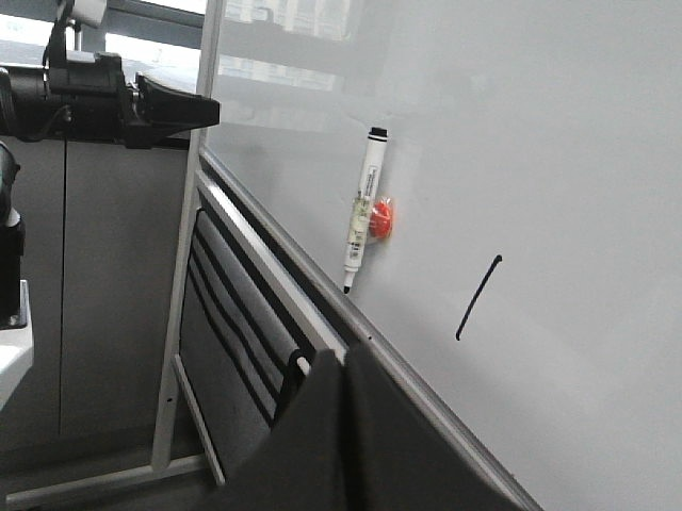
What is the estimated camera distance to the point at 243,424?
69.2 centimetres

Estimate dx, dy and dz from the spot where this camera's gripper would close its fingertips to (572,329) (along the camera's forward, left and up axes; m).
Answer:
(0.156, -0.118, -0.013)

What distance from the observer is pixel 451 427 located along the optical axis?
34.6 centimetres

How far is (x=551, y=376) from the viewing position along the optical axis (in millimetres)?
286

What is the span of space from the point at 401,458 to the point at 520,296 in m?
0.249

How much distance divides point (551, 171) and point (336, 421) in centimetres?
24.0

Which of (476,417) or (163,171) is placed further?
(163,171)

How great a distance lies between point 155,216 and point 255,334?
1.423 feet

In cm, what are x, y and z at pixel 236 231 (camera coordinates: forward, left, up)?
(69.8, 14.6, 1.7)

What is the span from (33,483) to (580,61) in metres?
1.266

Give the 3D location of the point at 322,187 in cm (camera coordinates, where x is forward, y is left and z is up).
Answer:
(50.1, 2.2, 5.4)

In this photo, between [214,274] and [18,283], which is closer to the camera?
[18,283]

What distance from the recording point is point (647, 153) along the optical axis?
239 millimetres

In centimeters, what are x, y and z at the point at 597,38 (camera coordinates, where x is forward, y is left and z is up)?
(25.8, -12.3, 10.1)

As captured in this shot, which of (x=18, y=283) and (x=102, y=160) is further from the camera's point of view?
(x=102, y=160)

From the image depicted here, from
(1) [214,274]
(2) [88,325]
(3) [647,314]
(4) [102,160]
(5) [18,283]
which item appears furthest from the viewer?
(2) [88,325]

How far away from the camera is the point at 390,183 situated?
0.409 meters

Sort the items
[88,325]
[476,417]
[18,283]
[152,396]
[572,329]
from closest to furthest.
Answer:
[572,329] → [476,417] → [18,283] → [88,325] → [152,396]

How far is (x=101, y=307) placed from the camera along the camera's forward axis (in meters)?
1.010

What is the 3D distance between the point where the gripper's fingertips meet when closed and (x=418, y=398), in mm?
278

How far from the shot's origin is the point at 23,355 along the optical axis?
45.9 cm

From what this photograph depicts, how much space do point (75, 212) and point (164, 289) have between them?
0.222 m

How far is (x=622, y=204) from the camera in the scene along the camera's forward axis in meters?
0.249

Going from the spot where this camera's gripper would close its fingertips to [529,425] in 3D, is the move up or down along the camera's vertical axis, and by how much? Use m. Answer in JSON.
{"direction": "down", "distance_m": 0.071}

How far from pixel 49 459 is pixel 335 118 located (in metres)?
1.065

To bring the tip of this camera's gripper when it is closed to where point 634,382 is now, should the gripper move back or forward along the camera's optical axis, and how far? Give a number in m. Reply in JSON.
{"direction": "forward", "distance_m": 0.130}

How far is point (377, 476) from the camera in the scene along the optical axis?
0.218 feet
